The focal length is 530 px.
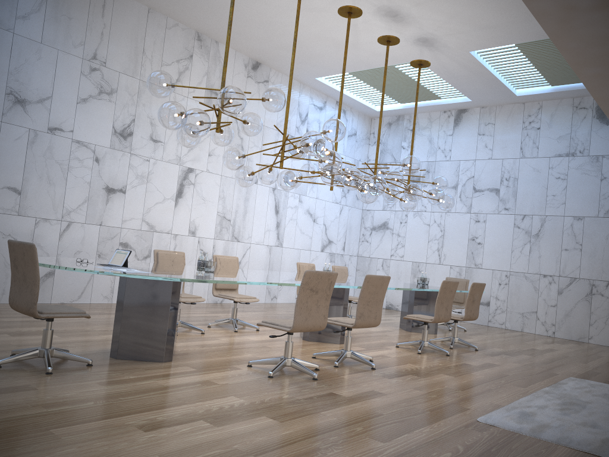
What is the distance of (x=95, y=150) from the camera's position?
27.2ft

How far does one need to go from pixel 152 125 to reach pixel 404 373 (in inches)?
238

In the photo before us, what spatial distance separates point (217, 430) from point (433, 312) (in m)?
6.56

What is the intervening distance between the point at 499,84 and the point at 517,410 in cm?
805

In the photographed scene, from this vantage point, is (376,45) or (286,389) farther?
(376,45)

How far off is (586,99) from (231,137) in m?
8.29

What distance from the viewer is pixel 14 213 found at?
7.43 meters

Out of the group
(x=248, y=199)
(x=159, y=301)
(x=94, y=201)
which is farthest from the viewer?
(x=248, y=199)

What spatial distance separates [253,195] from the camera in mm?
10988

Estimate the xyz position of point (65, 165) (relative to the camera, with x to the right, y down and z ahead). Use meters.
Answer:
(-3.61, -0.95, 7.95)

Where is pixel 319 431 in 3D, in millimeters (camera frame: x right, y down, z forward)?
(98, 1312, 3407)

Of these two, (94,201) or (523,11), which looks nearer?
(523,11)

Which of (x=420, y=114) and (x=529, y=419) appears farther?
(x=420, y=114)

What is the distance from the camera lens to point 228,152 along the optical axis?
21.0 feet

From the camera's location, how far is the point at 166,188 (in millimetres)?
9356

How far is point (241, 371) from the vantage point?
4.84 metres

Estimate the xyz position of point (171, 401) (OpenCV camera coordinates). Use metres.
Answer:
(-0.94, 1.22, 3.72)

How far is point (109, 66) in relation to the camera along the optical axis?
841 centimetres

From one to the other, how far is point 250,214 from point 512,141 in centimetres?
604

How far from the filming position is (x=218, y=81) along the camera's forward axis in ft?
33.3

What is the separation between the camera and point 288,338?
5.07m

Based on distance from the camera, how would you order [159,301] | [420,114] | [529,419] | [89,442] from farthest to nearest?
[420,114] → [159,301] → [529,419] → [89,442]

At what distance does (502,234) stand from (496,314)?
1774 mm
